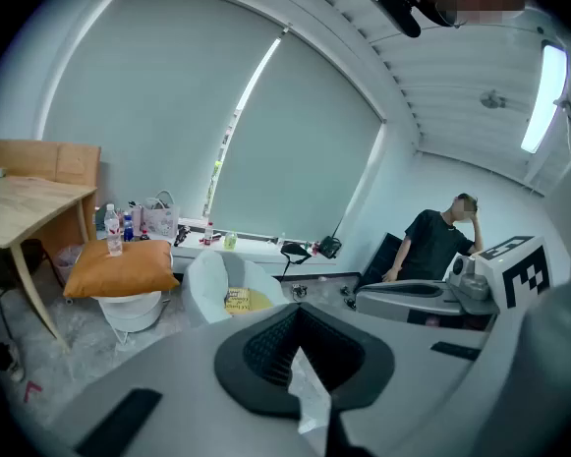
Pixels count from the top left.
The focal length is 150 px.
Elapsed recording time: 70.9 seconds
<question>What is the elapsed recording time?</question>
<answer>The elapsed recording time is 70.9 seconds.</answer>
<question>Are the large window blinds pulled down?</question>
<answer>Yes, the large window blinds are pulled down.</answer>
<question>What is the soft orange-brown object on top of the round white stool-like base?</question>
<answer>It is a cushion.</answer>
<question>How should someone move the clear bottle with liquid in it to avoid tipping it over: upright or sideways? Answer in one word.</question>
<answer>Upright</answer>
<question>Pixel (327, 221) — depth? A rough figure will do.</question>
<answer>7 feet</answer>
